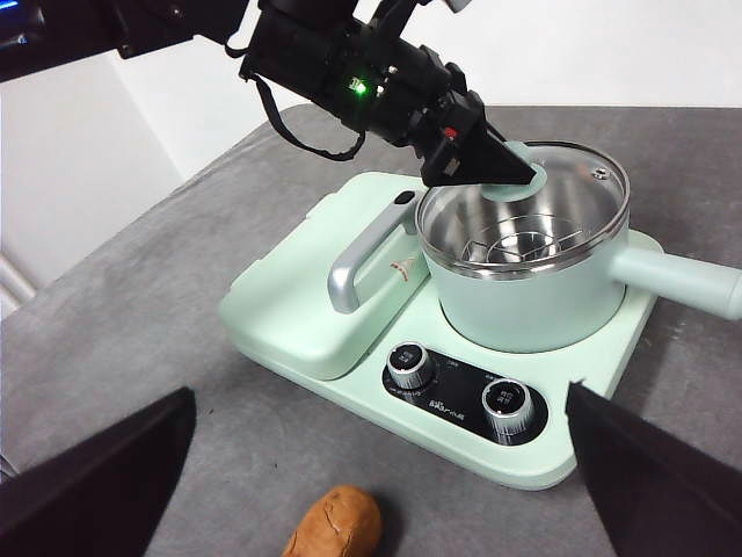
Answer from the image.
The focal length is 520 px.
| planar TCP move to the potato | left: 3.1 cm and down: 21.4 cm |
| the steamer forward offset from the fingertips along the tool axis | 23.0 cm |
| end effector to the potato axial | 16.6 cm |
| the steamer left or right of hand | right |
